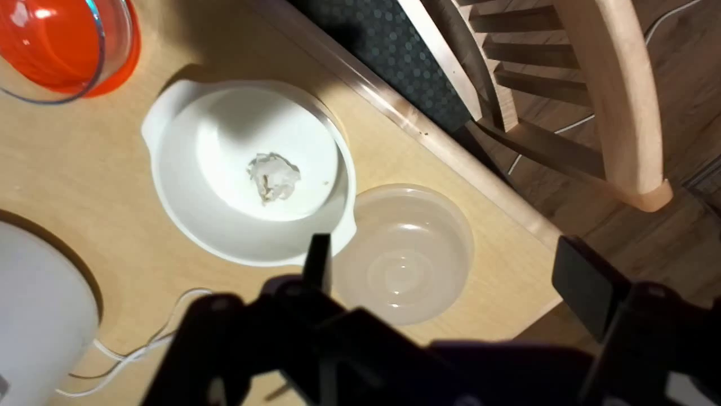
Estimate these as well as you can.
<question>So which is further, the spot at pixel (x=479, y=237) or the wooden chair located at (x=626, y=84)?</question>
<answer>spot at pixel (x=479, y=237)</answer>
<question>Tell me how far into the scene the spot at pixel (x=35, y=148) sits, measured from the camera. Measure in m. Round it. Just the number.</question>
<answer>0.50</answer>
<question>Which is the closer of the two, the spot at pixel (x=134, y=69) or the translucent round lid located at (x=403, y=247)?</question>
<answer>spot at pixel (x=134, y=69)</answer>
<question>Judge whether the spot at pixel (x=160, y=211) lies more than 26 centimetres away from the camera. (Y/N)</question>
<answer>Y</answer>
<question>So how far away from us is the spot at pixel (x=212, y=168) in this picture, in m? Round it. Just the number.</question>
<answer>0.49</answer>
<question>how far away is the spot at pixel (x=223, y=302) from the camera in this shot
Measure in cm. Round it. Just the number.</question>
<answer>11</answer>
